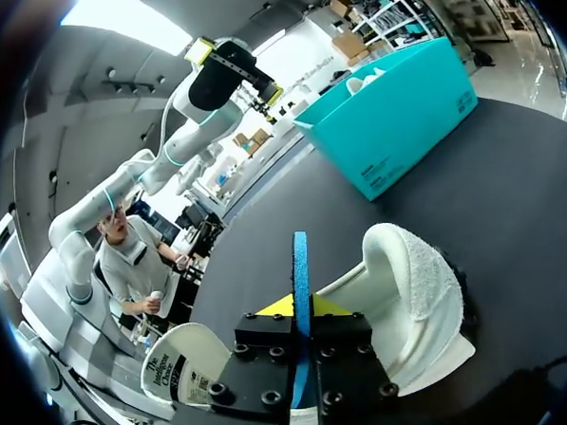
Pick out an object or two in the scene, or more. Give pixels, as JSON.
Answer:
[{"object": "insole", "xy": [298, 258]}]

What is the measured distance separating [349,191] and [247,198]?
95.2 cm

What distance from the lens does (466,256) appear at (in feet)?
0.38

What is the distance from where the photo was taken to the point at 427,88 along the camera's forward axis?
18.7 cm

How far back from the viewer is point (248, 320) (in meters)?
0.08

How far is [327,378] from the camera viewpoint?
4.8 centimetres

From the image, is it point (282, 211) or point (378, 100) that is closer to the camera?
point (378, 100)

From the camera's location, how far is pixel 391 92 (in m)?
0.20

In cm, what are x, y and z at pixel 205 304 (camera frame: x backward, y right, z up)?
(-53.7, -24.8, -28.0)

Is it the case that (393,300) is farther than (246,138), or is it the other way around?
(246,138)

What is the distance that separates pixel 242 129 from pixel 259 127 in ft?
1.25

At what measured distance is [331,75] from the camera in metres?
3.33

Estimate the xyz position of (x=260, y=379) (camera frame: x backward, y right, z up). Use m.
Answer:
(-0.048, -0.009, -0.055)

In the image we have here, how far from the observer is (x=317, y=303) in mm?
95

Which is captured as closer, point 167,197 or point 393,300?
point 393,300

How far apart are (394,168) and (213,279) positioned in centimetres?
62.7

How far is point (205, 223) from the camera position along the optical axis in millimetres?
2254

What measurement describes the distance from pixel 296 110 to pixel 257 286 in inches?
70.51
